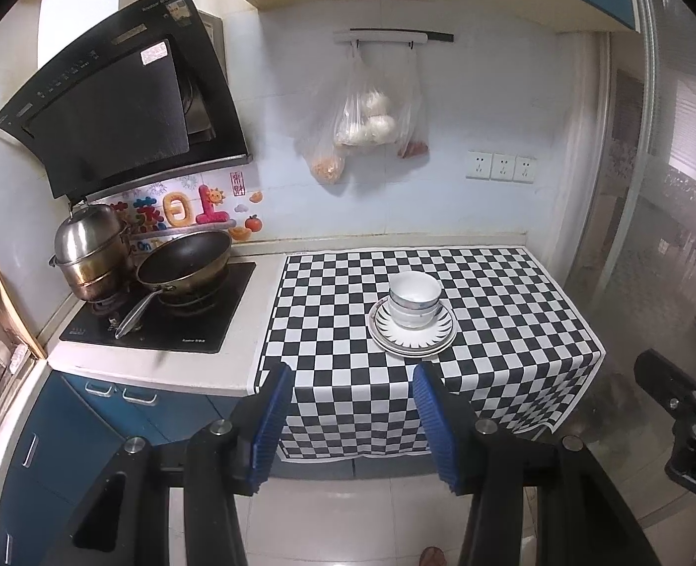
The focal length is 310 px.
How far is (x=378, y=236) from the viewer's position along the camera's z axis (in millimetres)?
968

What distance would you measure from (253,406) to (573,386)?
845 millimetres

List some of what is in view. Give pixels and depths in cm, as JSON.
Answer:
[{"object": "checkered cloth", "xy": [498, 297], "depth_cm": 74.5}]

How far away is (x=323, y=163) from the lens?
806 millimetres

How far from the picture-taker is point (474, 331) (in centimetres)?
65.5

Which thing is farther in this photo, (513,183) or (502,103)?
(513,183)

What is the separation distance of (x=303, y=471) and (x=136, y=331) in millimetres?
728

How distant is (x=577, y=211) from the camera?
2.385 feet

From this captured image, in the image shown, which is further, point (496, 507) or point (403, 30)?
point (403, 30)

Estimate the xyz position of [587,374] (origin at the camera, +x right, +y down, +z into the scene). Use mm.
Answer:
(619, 235, 575)

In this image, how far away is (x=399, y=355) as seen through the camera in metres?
0.617

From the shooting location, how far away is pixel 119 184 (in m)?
0.743

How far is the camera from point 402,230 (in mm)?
960

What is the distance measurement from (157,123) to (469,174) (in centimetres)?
87.4

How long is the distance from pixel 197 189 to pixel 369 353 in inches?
29.16

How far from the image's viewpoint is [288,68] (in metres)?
0.656

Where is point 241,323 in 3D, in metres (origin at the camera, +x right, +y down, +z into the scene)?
(-0.266, 0.101, 0.718)

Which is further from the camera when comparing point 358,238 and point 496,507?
point 358,238
